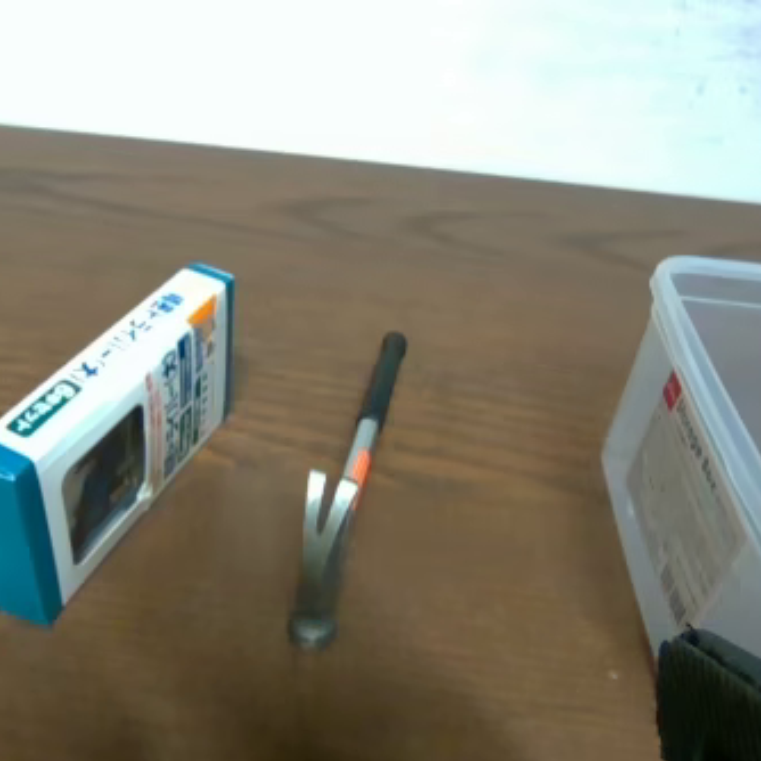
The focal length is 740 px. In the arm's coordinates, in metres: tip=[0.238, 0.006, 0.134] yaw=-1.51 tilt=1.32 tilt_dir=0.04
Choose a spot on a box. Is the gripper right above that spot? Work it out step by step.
Box: pixel (35, 502)
Where the gripper would land: below the image
Offset right in the image ≈ -0.070 m
Offset up in the image ≈ 0.102 m
Image right, in the arm's axes = (cos(yaw), sin(yaw)) = (cos(-1.51), sin(-1.51)) = (0.061, -0.998)
Image up, in the arm's axes = (-sin(yaw), cos(yaw)) = (0.998, 0.061)
Move = offset right × image right + offset up × image up = -0.070 × (0.061, -0.998) + 0.102 × (0.998, 0.061) = (0.098, 0.076) m
Target = tip + move = (0.238, 0.006) + (0.098, 0.076) = (0.336, 0.082) m
Length of the move = √(0.098² + 0.076²) = 0.124 m
Lined up (within 0.02 m)? 0.124 ≥ 0.02, so no
